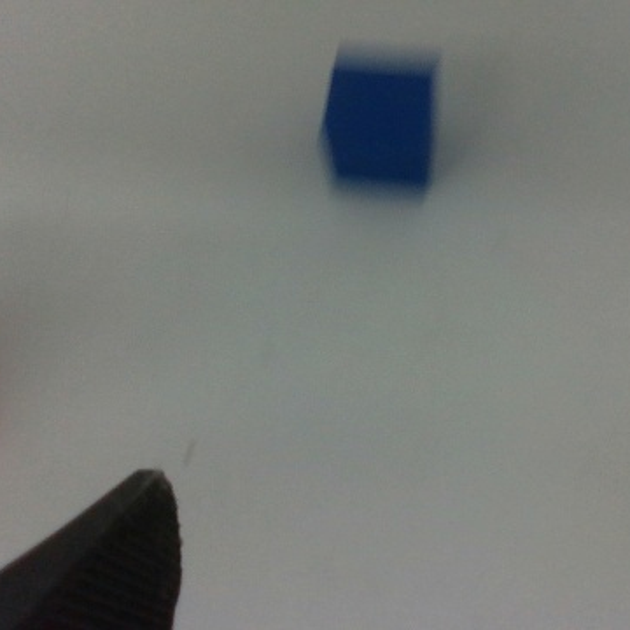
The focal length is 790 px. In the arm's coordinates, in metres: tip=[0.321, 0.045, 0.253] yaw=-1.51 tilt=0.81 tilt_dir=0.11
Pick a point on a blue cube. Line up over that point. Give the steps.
Blue cube: pixel (382, 119)
Spot straight below the gripper: below the image
Error right in the image: about -0.013 m
Error up in the image: about 0.220 m
Image right, in the arm's axes = (cos(yaw), sin(yaw)) = (cos(-1.51), sin(-1.51)) = (0.061, -0.998)
Image up, in the arm's axes = (-sin(yaw), cos(yaw)) = (0.998, 0.061)
Move = error right * image right + error up * image up = -0.013 * (0.061, -0.998) + 0.220 * (0.998, 0.061) = (0.219, 0.026) m
Goal = tip + move = (0.321, 0.045) + (0.219, 0.026) = (0.540, 0.071) m
Distance to move = sqrt(0.219^2 + 0.026^2) = 0.221 m
Lined up before moving (within 0.02 m)? 0.221 >= 0.02, so no
